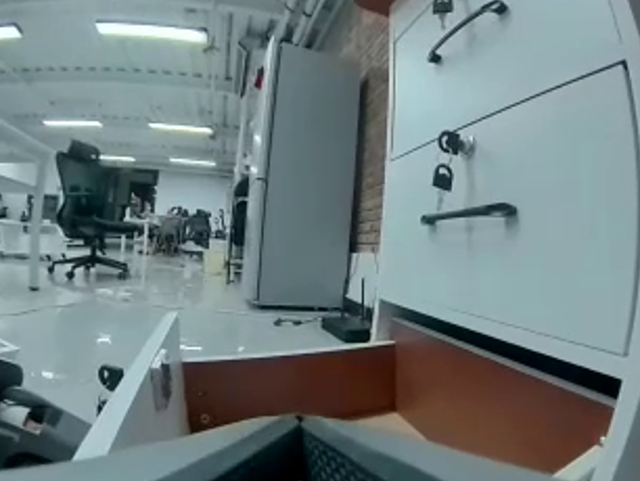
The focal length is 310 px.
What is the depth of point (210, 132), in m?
4.579
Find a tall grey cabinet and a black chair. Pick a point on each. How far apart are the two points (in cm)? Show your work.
Tall grey cabinet: at (306, 168), depth ≈ 167.6 cm
Black chair: at (84, 189), depth ≈ 235.3 cm
Gap in the image plane ≈ 189.2 cm
Depth gap = 235.3 − 167.6 = 67.7 cm
Total distance = √(gap in the image plane² + depth gap²) = √(189.2² + 67.7²) = 200.9 cm
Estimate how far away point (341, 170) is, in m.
1.731
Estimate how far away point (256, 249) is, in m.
1.648
